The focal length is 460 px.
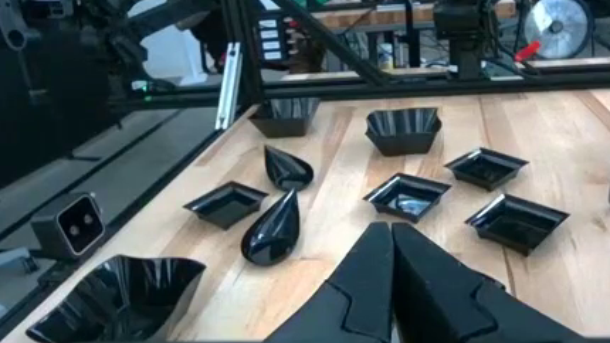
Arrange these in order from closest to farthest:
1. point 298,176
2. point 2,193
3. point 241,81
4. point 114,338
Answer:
point 114,338 → point 298,176 → point 241,81 → point 2,193

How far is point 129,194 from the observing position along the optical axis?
2.565 meters

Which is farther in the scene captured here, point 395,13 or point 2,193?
point 2,193

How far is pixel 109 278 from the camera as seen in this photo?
0.355 metres

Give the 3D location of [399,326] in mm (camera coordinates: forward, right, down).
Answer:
(90, 19, 31)

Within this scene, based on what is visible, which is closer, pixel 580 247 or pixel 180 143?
pixel 580 247

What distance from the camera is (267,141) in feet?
2.097

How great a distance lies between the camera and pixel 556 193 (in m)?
0.412

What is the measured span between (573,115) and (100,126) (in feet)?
11.636

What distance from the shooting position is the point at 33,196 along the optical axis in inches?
108.60

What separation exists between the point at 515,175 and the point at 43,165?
3284mm

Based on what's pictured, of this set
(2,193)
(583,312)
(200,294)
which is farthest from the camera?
(2,193)

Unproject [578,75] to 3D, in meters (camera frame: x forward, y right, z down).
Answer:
(0.661, 0.415, -0.146)

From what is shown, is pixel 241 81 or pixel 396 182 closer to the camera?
pixel 396 182

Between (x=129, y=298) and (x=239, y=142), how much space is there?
321 millimetres

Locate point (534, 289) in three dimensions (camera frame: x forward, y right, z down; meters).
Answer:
(0.310, 0.161, 0.083)

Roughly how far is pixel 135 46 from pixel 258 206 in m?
0.507

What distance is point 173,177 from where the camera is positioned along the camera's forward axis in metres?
0.572

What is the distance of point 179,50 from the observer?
174.81 inches

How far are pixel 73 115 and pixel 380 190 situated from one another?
337.2 cm

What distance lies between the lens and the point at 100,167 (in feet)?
9.815

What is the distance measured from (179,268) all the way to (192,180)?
21.8 cm

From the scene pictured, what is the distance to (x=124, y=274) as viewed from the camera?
35.9 cm
